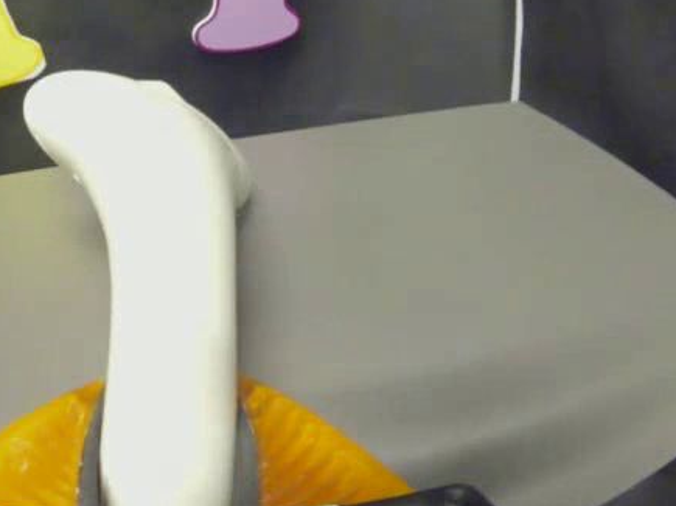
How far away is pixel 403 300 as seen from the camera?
8.15 inches

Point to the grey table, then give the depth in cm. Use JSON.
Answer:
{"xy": [499, 286], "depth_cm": 21.1}

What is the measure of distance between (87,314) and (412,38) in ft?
2.15

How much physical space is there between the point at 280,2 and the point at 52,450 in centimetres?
63.5

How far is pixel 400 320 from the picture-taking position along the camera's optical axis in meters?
0.20

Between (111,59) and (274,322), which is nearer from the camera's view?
(274,322)

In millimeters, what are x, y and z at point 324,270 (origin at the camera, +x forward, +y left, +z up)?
(225, 6, -9)

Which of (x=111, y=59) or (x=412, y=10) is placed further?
(x=412, y=10)

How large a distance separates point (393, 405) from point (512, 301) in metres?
0.07

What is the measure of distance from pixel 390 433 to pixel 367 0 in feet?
2.11

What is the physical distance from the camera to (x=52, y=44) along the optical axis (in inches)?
18.21

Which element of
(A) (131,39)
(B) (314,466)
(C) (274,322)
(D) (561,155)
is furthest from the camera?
(A) (131,39)

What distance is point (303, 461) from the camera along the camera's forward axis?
0.342ft

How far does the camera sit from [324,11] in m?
0.60

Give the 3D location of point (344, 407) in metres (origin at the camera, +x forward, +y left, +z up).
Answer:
(0.164, -0.005, -0.060)

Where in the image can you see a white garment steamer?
(167,301)

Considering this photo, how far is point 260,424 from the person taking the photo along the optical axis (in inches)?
4.72

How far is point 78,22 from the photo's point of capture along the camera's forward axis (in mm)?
462

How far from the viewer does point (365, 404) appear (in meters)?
0.17
